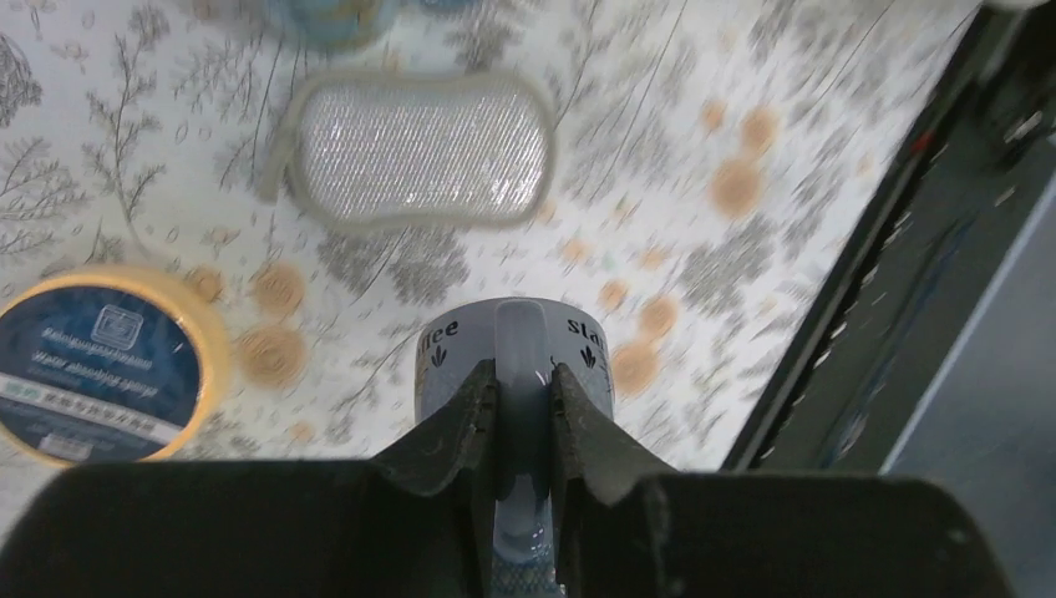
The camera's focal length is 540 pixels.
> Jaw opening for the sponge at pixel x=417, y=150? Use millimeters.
Approximately 84 millimeters.
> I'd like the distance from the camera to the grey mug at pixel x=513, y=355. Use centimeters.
That's 12.9 centimeters.
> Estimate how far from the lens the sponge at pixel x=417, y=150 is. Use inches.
Approximately 11.9 inches.
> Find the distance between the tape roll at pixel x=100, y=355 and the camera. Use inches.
About 10.4 inches from the camera.
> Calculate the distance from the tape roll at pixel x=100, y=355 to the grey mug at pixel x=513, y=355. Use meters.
That's roughly 0.251 meters.
